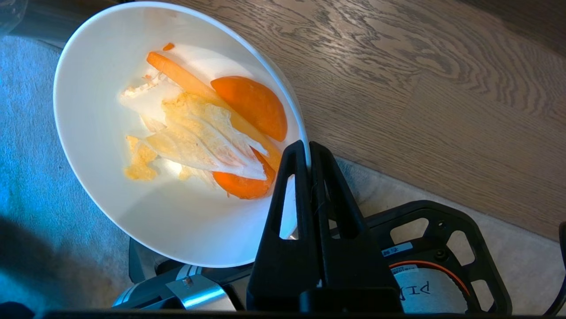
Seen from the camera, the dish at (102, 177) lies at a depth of 14.7cm.
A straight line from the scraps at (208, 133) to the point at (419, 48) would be 66.9cm long.
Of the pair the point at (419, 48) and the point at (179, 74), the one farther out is the point at (419, 48).
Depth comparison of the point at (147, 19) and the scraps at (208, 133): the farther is the scraps at (208, 133).
